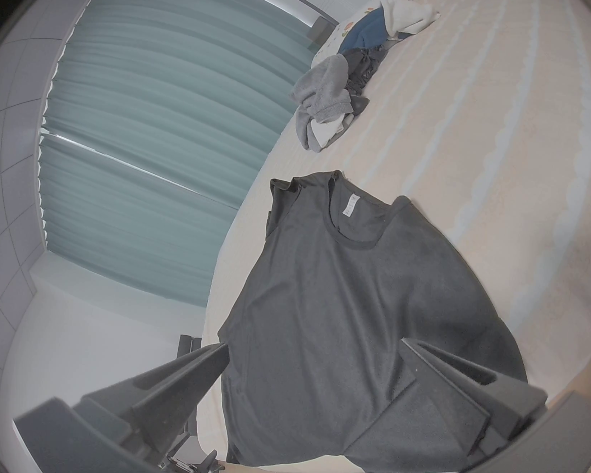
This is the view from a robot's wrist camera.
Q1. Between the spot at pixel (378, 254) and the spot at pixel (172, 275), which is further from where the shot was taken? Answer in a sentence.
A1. I'd go with the spot at pixel (172, 275).

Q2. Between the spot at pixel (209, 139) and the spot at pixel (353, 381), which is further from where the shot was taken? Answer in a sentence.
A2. I'd go with the spot at pixel (209, 139).

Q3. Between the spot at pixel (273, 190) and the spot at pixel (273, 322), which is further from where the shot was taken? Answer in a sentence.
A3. I'd go with the spot at pixel (273, 190).

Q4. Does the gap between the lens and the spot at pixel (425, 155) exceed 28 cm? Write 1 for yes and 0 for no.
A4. 0

